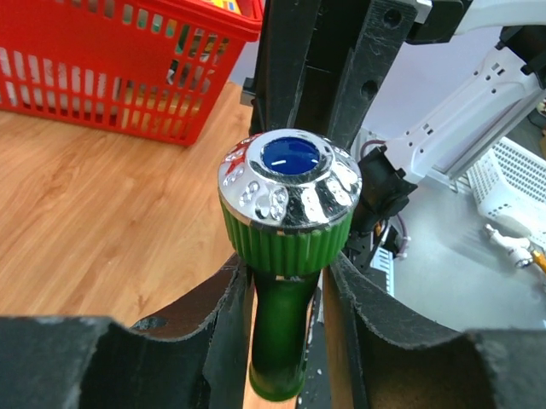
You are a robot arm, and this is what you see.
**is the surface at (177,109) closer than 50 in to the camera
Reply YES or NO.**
YES

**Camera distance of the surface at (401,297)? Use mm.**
569

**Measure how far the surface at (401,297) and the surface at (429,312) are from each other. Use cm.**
5.3

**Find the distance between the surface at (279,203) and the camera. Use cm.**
9.5

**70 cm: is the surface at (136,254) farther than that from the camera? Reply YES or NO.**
NO

